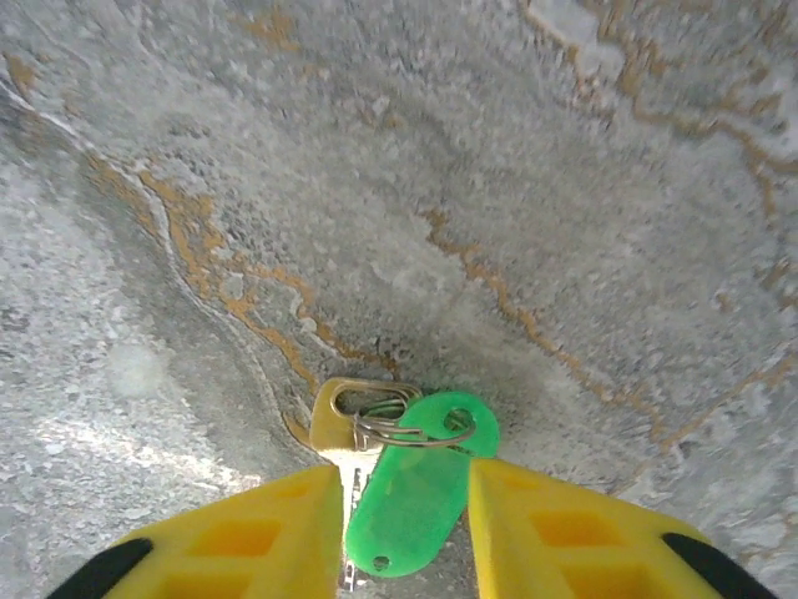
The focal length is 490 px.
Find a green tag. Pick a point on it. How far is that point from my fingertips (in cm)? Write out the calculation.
Where the fingertips would meet: at (406, 484), depth ≈ 9.3 cm
Green tag: at (412, 506), depth ≈ 9.9 cm
Forward = object depth - fingertip depth = 9.9 - 9.3 = 0.6 cm
Right of the fingertips ≈ 0.1 cm
Down from the fingertips ≈ 0.7 cm
Straight-line distance = √(forward² + right² + down²) = √(0.6² + 0.1² + 0.7²) = 0.9 cm
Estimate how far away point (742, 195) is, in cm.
9.7
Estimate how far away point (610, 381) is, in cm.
10.5
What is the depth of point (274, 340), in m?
0.102
